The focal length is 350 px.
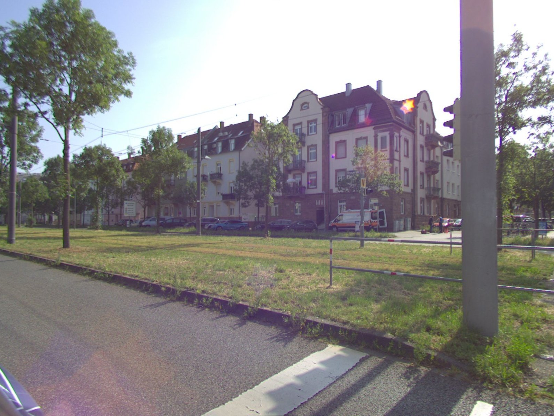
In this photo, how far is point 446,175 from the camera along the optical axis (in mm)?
51881

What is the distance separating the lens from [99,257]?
11125 millimetres

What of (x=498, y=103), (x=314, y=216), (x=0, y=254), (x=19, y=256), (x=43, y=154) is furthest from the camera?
(x=314, y=216)

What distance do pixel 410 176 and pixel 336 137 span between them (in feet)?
33.1

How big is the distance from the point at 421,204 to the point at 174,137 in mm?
31279

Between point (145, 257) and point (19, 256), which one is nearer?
point (145, 257)

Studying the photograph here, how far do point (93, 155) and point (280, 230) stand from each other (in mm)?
21712

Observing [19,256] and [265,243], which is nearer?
[19,256]

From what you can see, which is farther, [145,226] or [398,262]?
[145,226]

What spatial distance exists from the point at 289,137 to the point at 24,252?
15.1 metres

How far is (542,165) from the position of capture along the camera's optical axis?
21.1 meters

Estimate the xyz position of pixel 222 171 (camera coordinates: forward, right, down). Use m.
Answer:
(56.91, -8.96, -5.79)

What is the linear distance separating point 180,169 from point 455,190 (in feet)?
149

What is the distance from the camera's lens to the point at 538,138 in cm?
1375

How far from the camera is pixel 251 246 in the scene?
15472 millimetres

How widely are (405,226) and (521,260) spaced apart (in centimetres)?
3091

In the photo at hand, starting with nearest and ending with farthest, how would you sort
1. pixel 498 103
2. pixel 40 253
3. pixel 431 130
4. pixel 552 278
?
pixel 498 103
pixel 552 278
pixel 40 253
pixel 431 130

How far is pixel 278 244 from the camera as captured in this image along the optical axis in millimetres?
17031

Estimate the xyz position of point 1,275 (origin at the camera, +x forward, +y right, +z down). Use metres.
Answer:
(8.83, -7.01, 1.66)

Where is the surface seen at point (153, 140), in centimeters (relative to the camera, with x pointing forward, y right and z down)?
(2912, -1039, -554)

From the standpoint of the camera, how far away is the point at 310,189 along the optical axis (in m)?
44.8

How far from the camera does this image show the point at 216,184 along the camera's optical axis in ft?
190

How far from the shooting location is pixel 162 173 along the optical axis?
2864 cm
